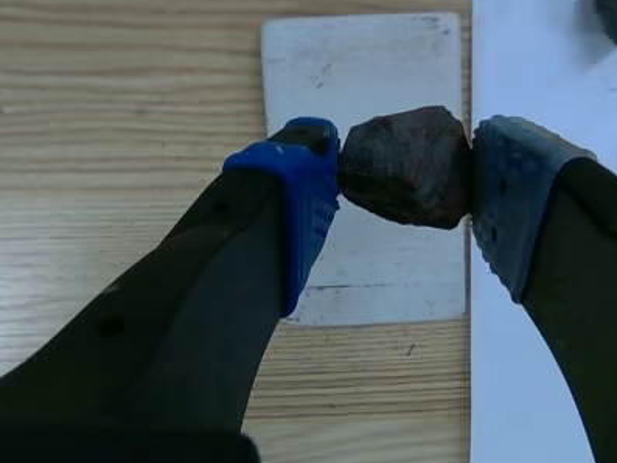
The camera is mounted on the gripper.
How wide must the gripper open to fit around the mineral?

roughly 3.0cm

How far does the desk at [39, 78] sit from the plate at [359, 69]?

roughly 10.7cm

